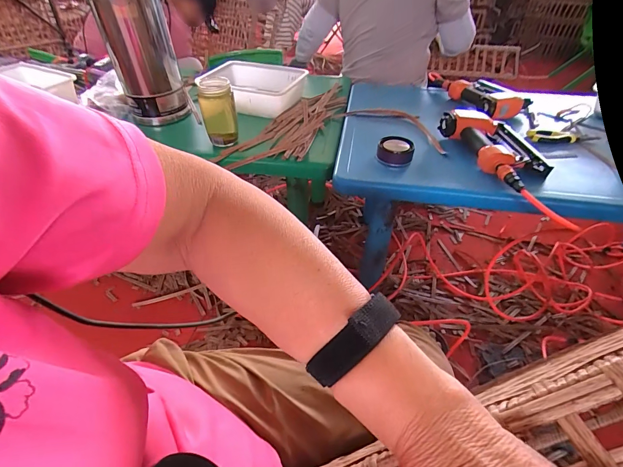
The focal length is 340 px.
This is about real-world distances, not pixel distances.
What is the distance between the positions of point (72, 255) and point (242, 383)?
260mm

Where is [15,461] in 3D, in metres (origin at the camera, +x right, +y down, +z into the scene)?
(-0.113, 0.087, 0.129)

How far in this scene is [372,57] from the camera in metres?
1.139

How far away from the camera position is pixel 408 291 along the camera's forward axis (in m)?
1.027

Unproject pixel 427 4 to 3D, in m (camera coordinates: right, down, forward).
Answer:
(0.386, -0.761, 1.124)

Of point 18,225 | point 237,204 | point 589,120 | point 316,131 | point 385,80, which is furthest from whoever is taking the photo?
point 385,80

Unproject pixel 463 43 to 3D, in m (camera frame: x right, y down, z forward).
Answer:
(0.574, -0.716, 1.278)

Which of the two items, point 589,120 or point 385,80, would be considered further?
point 385,80

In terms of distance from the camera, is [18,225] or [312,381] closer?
[18,225]

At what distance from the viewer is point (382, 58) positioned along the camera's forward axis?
111.5cm

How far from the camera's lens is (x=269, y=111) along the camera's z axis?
0.888m

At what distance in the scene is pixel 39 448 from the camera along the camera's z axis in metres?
0.136

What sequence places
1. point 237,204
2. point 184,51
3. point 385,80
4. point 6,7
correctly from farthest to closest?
point 6,7 → point 184,51 → point 385,80 → point 237,204

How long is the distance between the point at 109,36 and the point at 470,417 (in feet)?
2.948

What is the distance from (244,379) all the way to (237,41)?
135.1cm

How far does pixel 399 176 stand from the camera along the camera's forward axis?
2.261 ft

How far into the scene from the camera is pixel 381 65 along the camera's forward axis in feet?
3.643

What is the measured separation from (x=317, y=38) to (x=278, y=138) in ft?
2.281

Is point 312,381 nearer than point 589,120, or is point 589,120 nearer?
point 312,381

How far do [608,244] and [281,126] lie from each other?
1.222 metres

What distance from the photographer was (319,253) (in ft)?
0.774

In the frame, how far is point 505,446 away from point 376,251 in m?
0.649

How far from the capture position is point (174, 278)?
1.035m
